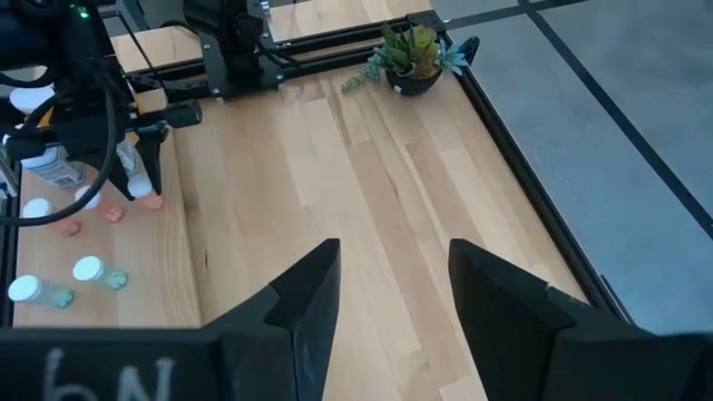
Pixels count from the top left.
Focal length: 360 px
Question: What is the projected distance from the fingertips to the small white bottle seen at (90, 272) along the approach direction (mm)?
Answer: 223mm

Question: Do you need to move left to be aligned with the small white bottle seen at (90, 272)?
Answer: yes

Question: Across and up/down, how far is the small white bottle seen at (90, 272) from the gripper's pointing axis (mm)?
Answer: 287mm left, then 146mm down

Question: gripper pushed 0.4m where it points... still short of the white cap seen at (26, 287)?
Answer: no

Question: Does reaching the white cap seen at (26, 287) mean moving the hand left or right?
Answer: left

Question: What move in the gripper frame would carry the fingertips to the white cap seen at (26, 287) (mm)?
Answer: 344mm left, then 155mm down, then 207mm forward

